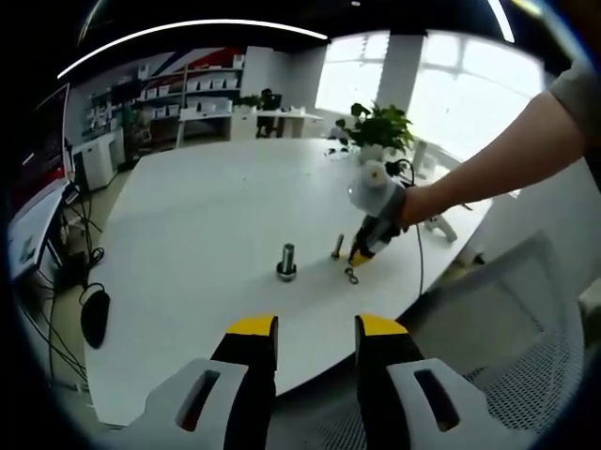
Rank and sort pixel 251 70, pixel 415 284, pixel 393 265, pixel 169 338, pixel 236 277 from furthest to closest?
pixel 251 70
pixel 393 265
pixel 415 284
pixel 236 277
pixel 169 338

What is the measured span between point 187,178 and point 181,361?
606 millimetres

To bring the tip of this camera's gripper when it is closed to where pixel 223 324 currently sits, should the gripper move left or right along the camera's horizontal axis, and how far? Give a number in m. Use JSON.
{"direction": "left", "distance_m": 0.132}

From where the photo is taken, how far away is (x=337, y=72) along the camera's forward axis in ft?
10.534

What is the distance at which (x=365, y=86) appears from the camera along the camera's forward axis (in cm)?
288.4

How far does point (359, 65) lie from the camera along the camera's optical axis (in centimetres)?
278.1

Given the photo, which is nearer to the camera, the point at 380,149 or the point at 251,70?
the point at 380,149

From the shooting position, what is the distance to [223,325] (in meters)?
0.249

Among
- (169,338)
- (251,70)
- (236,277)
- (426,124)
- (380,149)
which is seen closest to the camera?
(169,338)

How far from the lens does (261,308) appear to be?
0.939 feet

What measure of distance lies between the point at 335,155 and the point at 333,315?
93.5 cm

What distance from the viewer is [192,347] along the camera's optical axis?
20.5 centimetres

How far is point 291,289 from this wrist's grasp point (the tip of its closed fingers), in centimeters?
21.3

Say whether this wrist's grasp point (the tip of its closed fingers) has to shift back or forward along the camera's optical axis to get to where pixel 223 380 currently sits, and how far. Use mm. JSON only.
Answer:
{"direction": "back", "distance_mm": 76}

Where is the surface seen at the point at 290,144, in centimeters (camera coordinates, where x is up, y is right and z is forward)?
(49.8, -14.0, 110.0)

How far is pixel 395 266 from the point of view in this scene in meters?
0.413

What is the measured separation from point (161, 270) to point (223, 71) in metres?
5.560

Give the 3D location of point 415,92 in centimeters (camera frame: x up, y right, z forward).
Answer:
(195.8, 144.9, 207.7)

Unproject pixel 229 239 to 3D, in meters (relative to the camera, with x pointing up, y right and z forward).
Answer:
(-0.022, -0.179, 0.395)

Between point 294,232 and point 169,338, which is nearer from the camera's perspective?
point 169,338

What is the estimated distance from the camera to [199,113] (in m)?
2.170

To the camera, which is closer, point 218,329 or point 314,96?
point 218,329

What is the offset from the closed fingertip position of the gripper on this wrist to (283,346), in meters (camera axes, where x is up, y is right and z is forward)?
(-0.115, -0.041, 0.119)

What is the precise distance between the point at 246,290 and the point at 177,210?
0.322 m

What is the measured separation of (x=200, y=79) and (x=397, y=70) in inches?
176.33

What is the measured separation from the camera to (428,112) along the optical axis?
2.069 meters

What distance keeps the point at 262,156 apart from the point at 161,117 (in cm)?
492.7
